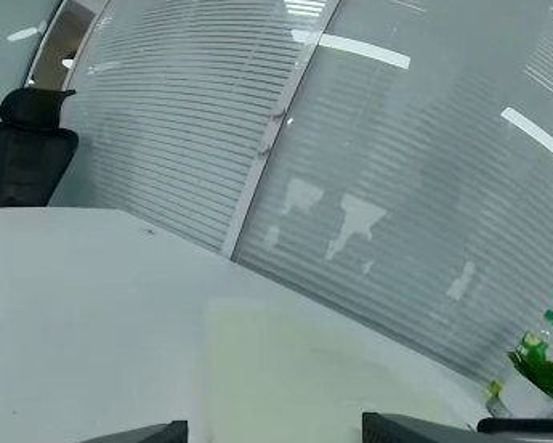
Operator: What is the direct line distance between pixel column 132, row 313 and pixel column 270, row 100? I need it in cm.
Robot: It's about 57.4 cm.
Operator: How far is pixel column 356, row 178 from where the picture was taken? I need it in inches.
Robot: The camera is 21.4 in from pixel column 356, row 178.
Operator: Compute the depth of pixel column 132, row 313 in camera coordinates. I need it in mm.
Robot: Depth: 243 mm.
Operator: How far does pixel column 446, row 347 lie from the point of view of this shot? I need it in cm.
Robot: That's 44.6 cm.
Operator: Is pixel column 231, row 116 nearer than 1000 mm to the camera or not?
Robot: Yes
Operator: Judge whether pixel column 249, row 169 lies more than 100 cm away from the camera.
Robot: No
